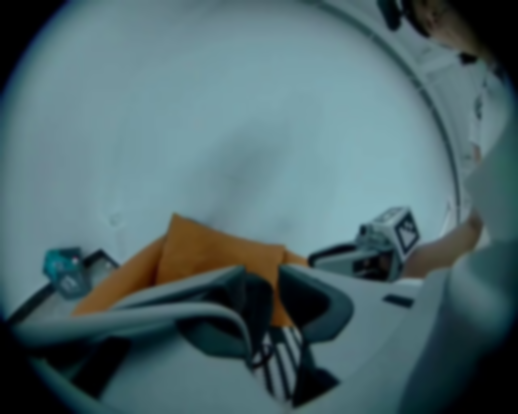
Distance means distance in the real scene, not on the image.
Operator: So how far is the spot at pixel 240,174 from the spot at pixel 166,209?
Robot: Around 0.428m
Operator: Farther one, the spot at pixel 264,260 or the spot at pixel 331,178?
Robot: The spot at pixel 331,178
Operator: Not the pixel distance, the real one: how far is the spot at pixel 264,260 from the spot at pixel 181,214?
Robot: Around 0.462m
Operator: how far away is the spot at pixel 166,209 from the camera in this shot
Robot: Around 0.550m
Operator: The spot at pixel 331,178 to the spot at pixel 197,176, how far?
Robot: Around 0.685m
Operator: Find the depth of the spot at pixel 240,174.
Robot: Around 0.557m
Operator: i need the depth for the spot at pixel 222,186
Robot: Around 0.558m
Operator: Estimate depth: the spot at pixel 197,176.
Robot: Around 0.540m
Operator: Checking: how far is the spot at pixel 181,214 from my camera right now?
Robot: Around 0.561m
